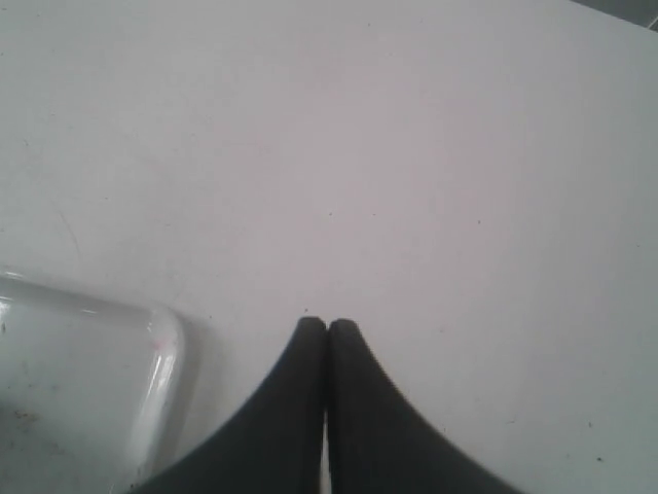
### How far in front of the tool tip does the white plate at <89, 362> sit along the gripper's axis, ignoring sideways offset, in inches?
6.0

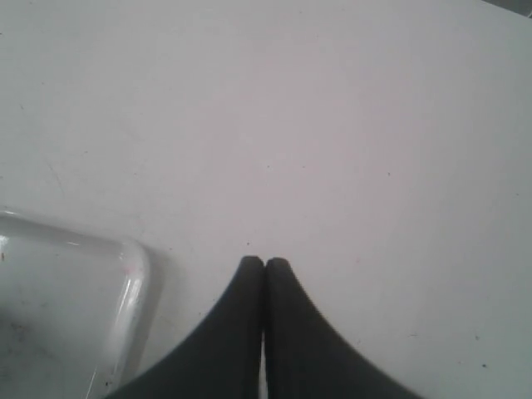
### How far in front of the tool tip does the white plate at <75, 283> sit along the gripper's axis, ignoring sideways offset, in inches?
6.1

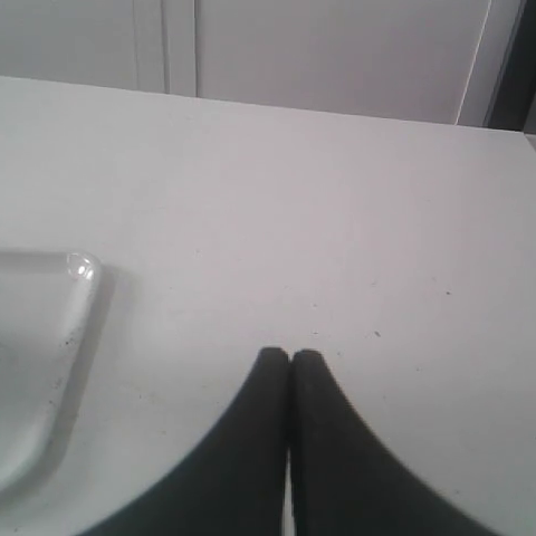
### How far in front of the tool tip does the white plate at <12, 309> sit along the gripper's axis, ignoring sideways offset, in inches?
9.0

